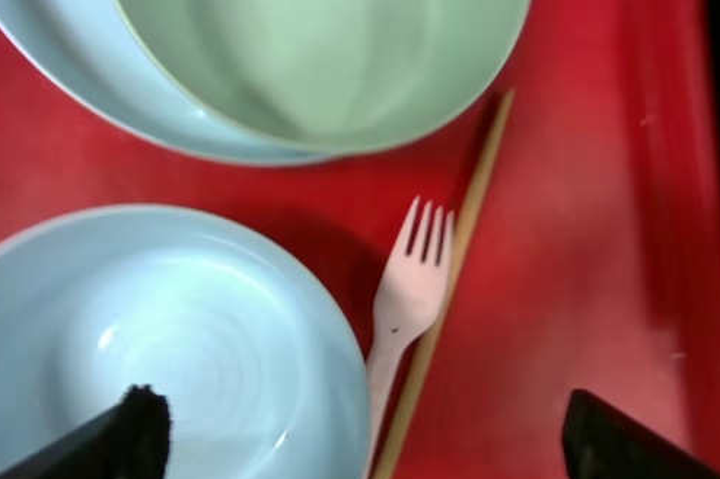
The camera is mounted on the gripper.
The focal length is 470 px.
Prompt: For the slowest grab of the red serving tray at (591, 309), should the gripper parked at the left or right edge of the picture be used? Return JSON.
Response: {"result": "left"}

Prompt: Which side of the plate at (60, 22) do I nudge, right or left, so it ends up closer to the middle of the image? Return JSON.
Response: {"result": "left"}

